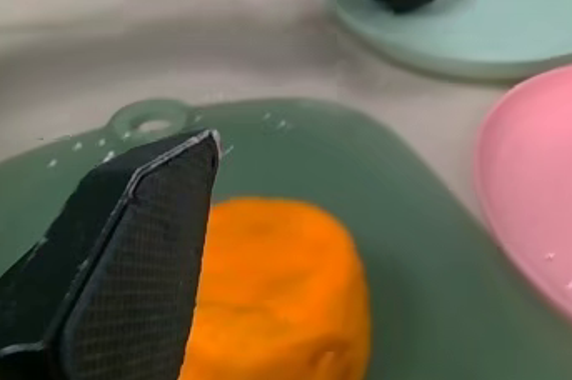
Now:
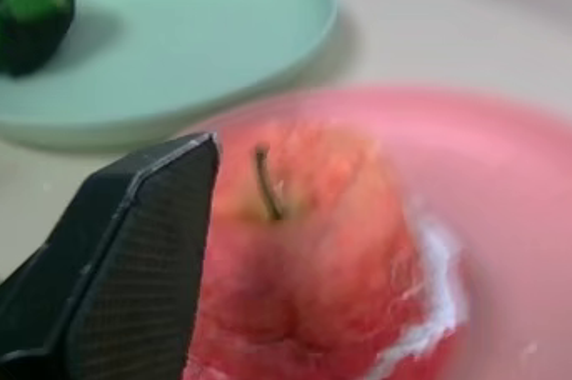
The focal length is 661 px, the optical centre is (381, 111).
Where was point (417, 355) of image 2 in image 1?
out of view
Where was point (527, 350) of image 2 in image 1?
out of view
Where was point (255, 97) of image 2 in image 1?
out of view
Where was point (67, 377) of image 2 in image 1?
on the gripper
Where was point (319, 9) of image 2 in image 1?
out of view
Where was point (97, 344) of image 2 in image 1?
on the gripper
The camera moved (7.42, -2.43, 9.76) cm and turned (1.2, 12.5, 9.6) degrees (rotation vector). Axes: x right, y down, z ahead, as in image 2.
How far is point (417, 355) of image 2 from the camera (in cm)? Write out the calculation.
Same point in image 1: out of view, so can't triangulate
Estimated depth: about 15.9 cm
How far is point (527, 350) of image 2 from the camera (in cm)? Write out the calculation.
Same point in image 1: out of view, so can't triangulate
Estimated depth: about 18.3 cm
